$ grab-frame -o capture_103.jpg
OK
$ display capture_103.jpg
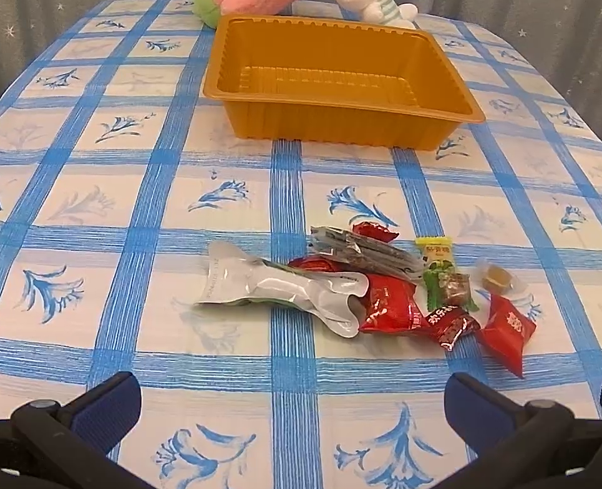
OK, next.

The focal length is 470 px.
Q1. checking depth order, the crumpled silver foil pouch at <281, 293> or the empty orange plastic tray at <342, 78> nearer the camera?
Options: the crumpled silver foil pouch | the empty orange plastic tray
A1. the crumpled silver foil pouch

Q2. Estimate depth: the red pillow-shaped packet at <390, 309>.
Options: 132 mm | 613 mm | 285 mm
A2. 285 mm

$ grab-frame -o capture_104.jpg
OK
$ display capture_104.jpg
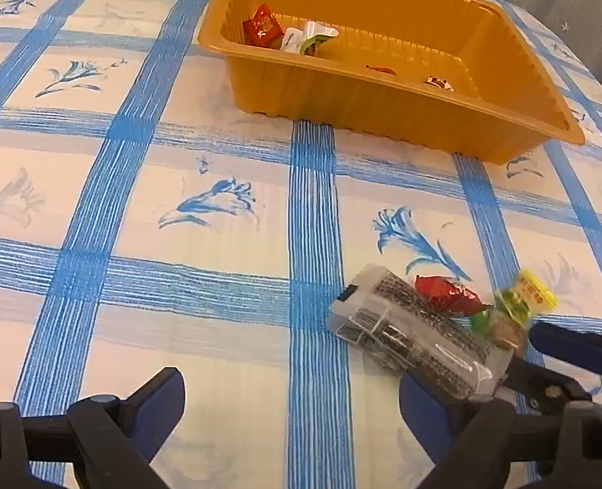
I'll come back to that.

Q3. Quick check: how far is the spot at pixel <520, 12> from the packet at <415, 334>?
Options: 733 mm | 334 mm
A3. 733 mm

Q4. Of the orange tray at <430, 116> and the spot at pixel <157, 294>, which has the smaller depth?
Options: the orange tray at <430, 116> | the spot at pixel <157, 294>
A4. the spot at pixel <157, 294>

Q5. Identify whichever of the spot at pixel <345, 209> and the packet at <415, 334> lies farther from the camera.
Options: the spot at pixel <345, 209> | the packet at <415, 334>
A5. the spot at pixel <345, 209>

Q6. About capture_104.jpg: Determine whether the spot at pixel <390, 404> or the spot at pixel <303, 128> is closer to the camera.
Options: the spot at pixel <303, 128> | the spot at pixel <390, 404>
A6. the spot at pixel <390, 404>

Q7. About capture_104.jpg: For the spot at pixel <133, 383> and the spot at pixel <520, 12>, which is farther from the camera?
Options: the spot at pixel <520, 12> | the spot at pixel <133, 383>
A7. the spot at pixel <520, 12>

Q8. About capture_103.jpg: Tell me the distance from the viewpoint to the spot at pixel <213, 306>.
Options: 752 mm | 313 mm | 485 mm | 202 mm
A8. 313 mm

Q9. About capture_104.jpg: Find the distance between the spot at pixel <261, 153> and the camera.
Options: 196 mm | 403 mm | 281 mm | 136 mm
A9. 281 mm

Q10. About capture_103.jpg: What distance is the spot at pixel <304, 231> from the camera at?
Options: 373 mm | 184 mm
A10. 373 mm

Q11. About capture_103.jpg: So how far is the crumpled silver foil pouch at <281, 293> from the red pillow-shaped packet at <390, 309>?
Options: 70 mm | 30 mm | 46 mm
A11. 70 mm

